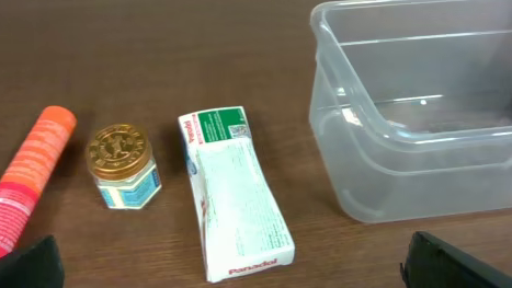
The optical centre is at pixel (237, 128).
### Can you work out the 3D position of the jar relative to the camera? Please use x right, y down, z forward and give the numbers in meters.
(-0.074, 0.014, 0.223)

